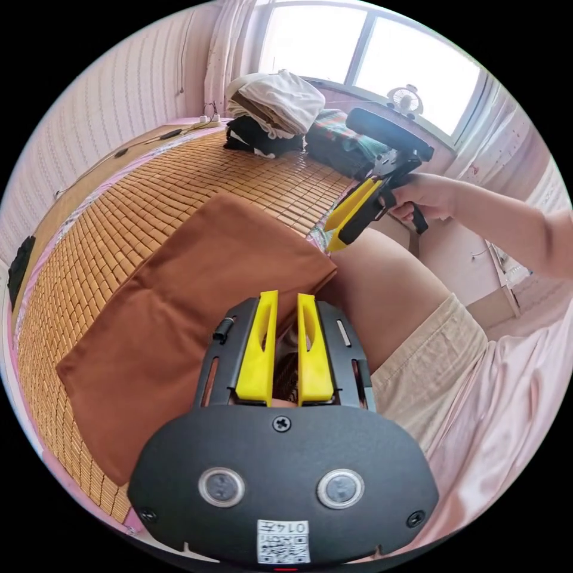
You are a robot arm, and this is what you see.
Depth to the spot at (160, 253), please.
a: 50.5 cm
b: 26.4 cm
=> b
Which is farther out, the spot at (307, 377) or the spot at (253, 227)?
a: the spot at (253, 227)
b: the spot at (307, 377)
=> a
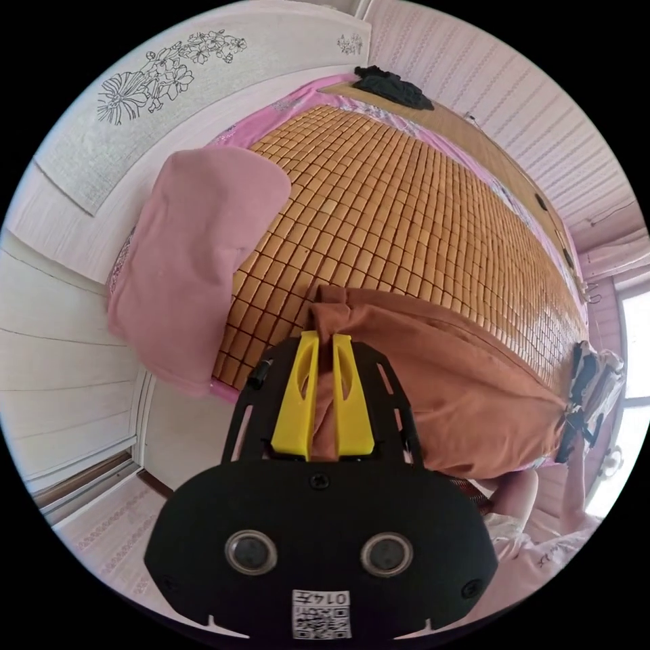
Depth to the spot at (319, 298), please.
a: 7.2 cm
b: 12.6 cm
c: 22.1 cm
=> c
